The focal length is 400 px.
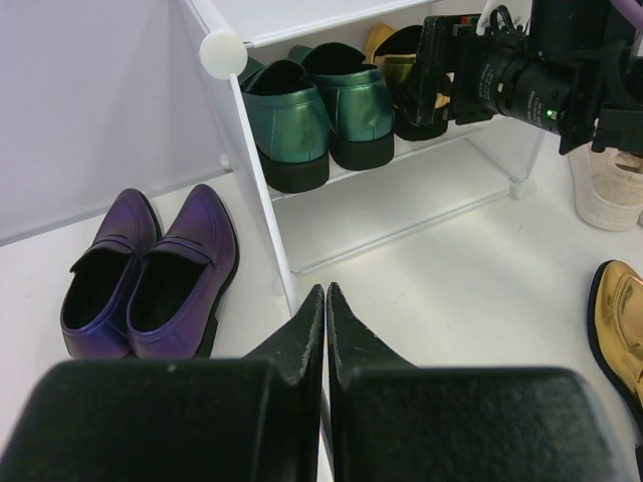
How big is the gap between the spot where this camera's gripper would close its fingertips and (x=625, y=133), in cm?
26.6

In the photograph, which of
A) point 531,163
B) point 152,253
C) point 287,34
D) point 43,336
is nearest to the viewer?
point 287,34

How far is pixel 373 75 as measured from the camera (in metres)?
0.415

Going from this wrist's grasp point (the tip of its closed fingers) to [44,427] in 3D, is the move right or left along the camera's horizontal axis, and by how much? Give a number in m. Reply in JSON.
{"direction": "left", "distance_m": 0.021}

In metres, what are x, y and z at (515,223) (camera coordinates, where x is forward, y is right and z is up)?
(0.600, 0.288, 0.029)

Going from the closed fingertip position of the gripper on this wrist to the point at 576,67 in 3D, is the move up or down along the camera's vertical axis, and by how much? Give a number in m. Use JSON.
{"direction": "up", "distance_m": 0.147}

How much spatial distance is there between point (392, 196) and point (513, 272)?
0.216 meters

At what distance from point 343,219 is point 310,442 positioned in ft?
1.827

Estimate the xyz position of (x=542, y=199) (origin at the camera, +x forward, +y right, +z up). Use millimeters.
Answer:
(627, 344, 69)

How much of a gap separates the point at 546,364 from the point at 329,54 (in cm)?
44.4

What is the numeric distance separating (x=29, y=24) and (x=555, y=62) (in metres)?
0.580

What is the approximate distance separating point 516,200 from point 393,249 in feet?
0.743

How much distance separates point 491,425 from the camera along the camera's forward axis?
0.032 metres

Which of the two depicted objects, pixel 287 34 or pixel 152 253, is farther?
pixel 152 253

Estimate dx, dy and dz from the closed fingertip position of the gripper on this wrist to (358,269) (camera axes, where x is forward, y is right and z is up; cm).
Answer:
(41.3, 4.6, -2.0)

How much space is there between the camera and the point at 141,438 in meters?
0.031

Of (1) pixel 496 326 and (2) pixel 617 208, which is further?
(2) pixel 617 208

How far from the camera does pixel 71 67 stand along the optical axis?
52.4 centimetres

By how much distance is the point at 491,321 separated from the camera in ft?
1.642

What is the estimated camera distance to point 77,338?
16.59 inches

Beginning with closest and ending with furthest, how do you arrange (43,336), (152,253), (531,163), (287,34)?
1. (287,34)
2. (152,253)
3. (43,336)
4. (531,163)

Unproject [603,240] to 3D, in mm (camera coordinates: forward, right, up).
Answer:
(569, 403, 3)

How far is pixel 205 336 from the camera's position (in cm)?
47.5

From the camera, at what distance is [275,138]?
41.4 centimetres

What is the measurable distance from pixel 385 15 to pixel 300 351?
0.362m

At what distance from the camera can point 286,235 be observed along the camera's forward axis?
1.981ft

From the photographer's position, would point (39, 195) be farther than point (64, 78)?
Yes
